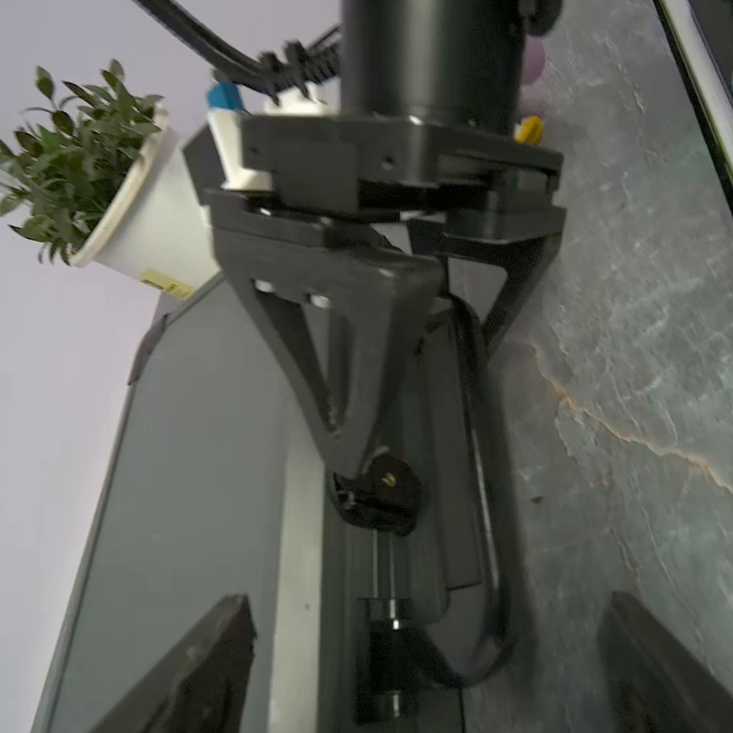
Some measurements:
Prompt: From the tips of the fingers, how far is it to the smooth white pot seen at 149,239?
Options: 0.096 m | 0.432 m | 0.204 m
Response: 0.432 m

